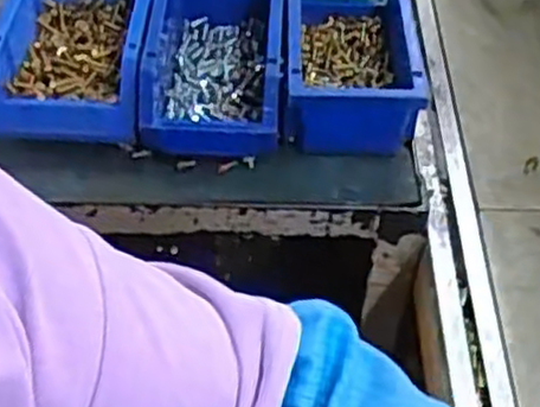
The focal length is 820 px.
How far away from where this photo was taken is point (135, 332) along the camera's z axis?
0.28m

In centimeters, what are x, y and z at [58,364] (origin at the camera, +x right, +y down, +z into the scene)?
(-6.1, 4.6, 25.1)

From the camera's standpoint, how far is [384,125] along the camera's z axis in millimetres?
612

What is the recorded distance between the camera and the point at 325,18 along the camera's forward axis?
0.71 meters

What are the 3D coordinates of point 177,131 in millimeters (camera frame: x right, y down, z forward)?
(-68, -54, 611)

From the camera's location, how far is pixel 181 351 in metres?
0.29

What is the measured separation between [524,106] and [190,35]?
0.980 ft

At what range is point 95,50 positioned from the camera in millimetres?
659

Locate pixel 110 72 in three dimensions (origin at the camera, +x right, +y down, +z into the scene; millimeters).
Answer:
(-121, -100, 633)

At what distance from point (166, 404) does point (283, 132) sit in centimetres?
36.4

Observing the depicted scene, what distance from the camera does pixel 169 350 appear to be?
11.40 inches

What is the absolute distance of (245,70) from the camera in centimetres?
67.8

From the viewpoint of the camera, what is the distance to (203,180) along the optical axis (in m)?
0.63

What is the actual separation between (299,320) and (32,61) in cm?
39.9

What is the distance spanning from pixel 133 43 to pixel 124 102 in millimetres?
45

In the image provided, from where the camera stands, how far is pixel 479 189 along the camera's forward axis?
658 mm

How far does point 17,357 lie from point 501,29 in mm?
662
